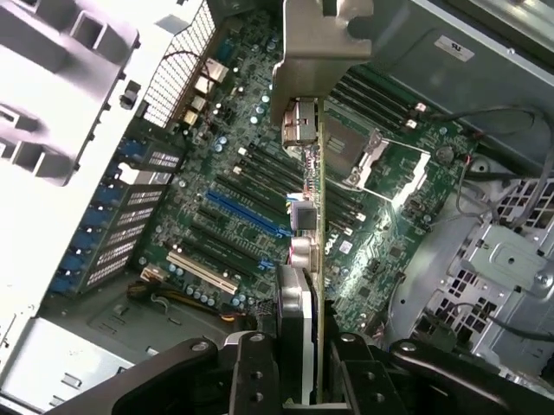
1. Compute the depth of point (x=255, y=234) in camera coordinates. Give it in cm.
39.1 centimeters
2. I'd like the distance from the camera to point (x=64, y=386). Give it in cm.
25.3 centimeters
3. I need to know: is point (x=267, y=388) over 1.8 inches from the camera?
yes
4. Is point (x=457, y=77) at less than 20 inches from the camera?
yes
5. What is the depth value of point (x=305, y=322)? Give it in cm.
11.6 centimeters
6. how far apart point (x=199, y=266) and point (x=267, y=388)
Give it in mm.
317 millimeters
